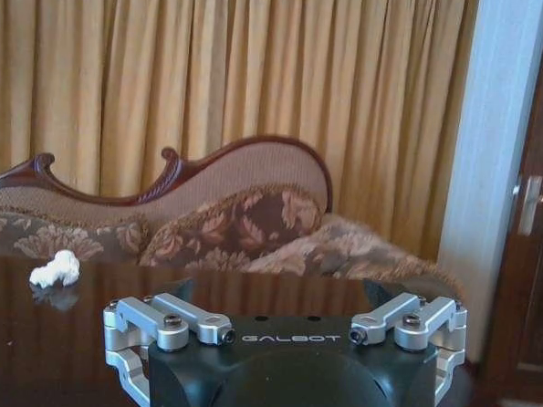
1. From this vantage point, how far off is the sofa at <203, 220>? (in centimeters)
It's 148.4 centimeters away.
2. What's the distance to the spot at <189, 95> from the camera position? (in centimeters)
It's 215.7 centimeters away.
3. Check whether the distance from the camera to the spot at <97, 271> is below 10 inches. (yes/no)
No
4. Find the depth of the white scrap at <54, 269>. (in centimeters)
The camera is 45.0 centimeters from the white scrap at <54, 269>.
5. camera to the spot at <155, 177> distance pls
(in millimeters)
About 2217 millimeters from the camera.
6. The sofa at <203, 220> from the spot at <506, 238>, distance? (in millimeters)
Close to 1328 millimeters.
